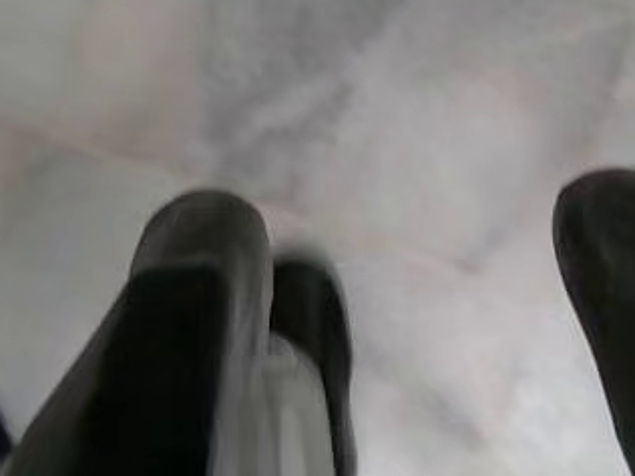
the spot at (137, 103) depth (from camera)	26 inches
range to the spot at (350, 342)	26 inches
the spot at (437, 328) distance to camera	26 inches
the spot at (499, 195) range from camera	26 inches
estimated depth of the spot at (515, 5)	26 inches
